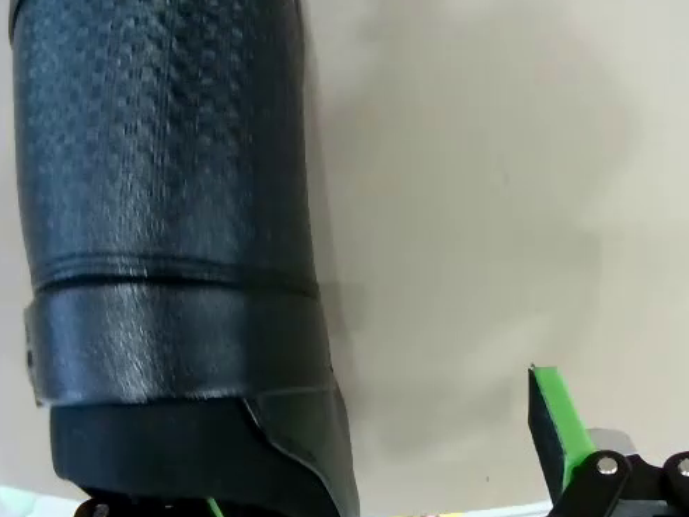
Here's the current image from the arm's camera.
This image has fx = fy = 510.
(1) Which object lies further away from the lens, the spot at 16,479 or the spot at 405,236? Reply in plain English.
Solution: The spot at 16,479, it's more distant.
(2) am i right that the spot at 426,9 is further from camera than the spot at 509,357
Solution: nope
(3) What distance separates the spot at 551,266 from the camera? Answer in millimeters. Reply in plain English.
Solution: 176 mm, roughly.
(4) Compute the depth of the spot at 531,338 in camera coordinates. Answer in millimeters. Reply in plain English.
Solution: Its depth is about 191 mm.
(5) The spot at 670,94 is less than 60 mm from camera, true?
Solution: nope
